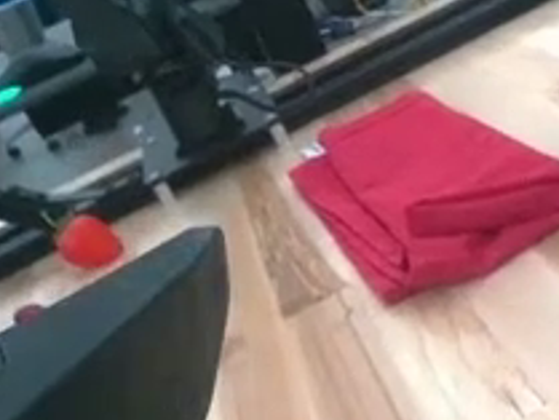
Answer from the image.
Please compute the straight-line distance between the surface at (279, 290) and the surface at (156, 415). Answer: 446 mm
Quick one: depth of the surface at (279, 290)? Answer: 536 mm
The surface at (354, 185) and the surface at (252, 268): distance? Answer: 86 mm
Work out how far the surface at (97, 6) is from the surface at (450, 287). Answer: 372 mm
What's the range from the camera to the surface at (450, 287)? Answer: 450 mm
the surface at (108, 399) further from lens than the surface at (97, 6)
Write 1 for yes and 0 for no. Answer: 0
